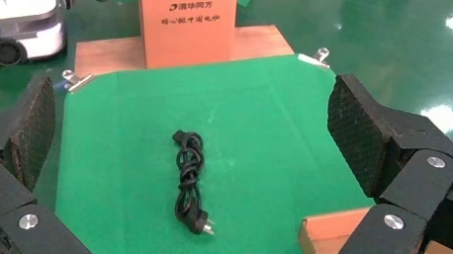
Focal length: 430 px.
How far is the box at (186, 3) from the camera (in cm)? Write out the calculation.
True span ≈ 45.2 cm
Opposite edges: (140, 6), (235, 1)
Apparent span = √((235 - 140)² + (6 - 1)²) = 95 px
Depth = focal length × true span / apparent span = 430 × 45.2 / 95 = 204.6 cm
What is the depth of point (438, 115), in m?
1.87
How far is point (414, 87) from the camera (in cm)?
203.9
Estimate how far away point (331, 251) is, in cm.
60.5
